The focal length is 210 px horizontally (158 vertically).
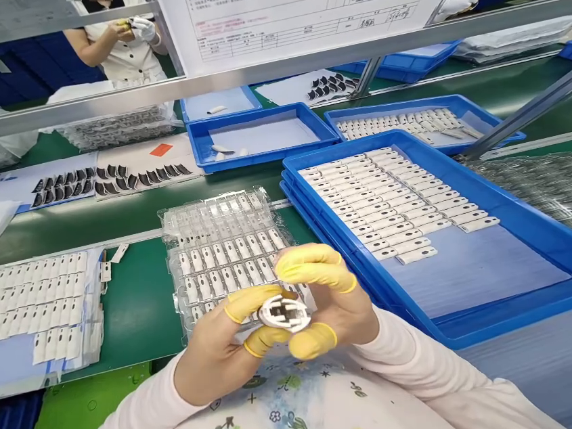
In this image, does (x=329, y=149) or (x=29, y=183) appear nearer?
(x=329, y=149)

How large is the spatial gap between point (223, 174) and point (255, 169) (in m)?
0.138

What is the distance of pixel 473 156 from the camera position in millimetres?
901

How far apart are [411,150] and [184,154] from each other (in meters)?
0.820

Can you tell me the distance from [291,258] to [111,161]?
1.103 meters

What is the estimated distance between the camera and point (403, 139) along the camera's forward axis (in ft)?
2.232

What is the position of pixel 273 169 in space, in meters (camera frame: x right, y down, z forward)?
(-0.055, -0.255, 0.900)

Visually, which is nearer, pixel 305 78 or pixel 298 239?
pixel 298 239

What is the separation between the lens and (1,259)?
1.945 feet

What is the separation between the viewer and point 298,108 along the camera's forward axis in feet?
3.301

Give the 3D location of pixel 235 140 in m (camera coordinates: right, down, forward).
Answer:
(-0.224, -0.442, 0.910)

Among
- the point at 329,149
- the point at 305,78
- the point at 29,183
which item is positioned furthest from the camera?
the point at 305,78

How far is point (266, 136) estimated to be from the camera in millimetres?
951

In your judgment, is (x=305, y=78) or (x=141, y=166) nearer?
(x=141, y=166)

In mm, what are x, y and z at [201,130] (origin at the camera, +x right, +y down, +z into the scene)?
(-398, -536, 925)

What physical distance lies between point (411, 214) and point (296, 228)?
293mm

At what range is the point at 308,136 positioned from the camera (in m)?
0.965

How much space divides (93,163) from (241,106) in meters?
0.847

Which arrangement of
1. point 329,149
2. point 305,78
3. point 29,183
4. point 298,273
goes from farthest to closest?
point 305,78
point 29,183
point 329,149
point 298,273

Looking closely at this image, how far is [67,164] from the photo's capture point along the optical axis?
0.792m

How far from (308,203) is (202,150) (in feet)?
2.008

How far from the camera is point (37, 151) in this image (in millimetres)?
938

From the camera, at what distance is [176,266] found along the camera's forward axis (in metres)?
0.555
